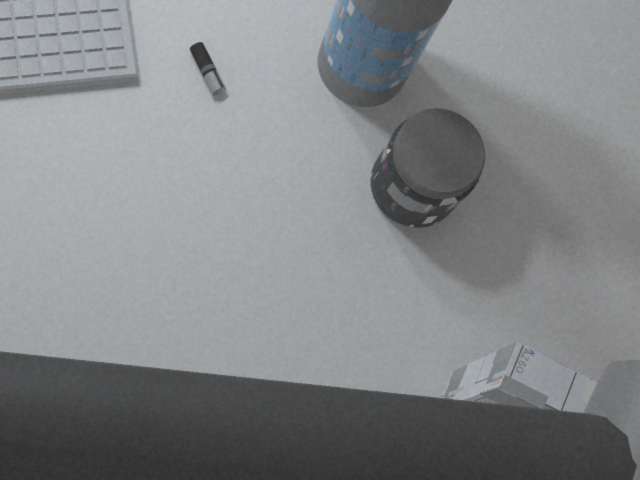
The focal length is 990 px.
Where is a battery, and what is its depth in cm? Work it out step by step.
Pixel: (207, 68)
Edge pixels: (195, 43), (220, 93)
Size in the image = sqrt((220 - 195)^2 + (93 - 43)^2) = 56 px
True size ≈ 5.3 cm
Distance = focal length * true size / size in the image = 990 * 5.3 / 56 = 93.7 cm
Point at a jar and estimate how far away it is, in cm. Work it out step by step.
Pixel: (427, 167)
Edge pixels: (393, 134), (460, 201)
Size in the image = sqrt((460 - 393)^2 + (201 - 134)^2) = 95 px
True size ≈ 8.1 cm
Distance = focal length * true size / size in the image = 990 * 8.1 / 95 = 84.4 cm
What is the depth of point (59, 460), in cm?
35.5
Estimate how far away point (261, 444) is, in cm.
37.3
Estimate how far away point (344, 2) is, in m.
0.815
